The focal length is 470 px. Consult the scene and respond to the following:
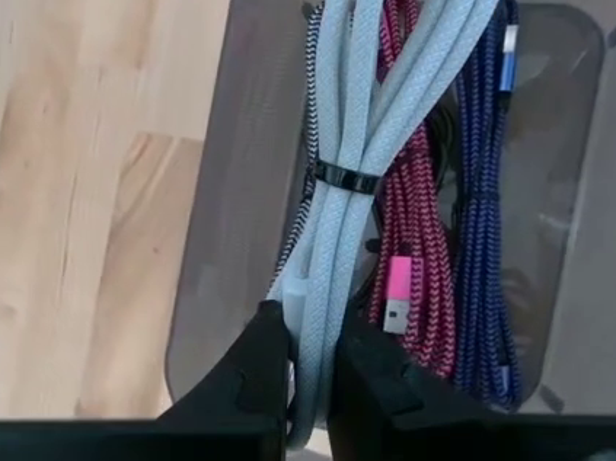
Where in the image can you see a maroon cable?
[408, 285]

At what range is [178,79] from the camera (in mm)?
250

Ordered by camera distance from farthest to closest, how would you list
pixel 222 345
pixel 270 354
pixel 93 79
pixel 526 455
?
pixel 93 79, pixel 222 345, pixel 270 354, pixel 526 455

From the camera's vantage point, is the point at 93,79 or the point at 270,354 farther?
the point at 93,79

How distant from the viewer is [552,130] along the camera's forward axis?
0.211 meters

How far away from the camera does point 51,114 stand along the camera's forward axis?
10.50 inches

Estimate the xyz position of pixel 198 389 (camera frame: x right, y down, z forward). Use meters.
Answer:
(-0.015, 0.022, 0.064)

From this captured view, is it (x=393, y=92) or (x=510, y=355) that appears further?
(x=510, y=355)

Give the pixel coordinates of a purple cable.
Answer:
[482,250]

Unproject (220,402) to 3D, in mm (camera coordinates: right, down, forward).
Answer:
(-11, 22, 60)

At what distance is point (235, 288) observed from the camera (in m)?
0.238

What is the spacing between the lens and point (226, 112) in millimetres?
244

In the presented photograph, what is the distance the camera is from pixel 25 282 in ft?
0.870

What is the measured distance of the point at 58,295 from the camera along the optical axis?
0.259 m

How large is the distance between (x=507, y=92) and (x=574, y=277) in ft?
0.266

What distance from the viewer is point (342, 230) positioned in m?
0.088

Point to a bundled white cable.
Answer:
(344, 192)

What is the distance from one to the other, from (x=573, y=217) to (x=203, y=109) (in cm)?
17.9
